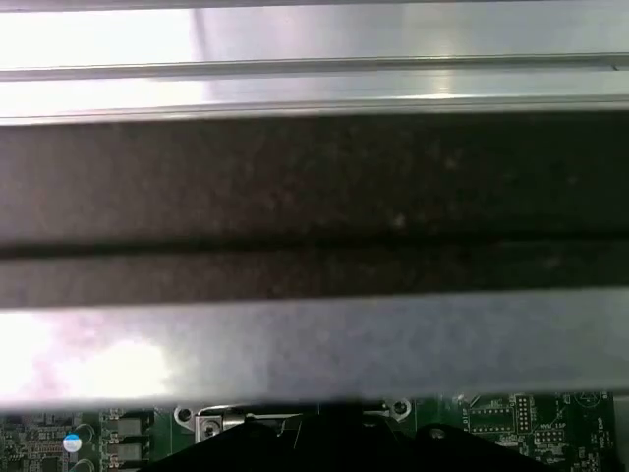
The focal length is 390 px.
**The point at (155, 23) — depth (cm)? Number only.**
20.2

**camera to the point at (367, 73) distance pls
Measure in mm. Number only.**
204

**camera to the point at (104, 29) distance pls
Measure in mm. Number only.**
202

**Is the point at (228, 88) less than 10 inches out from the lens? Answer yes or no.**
Yes.

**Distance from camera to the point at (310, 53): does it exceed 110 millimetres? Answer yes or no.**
Yes.

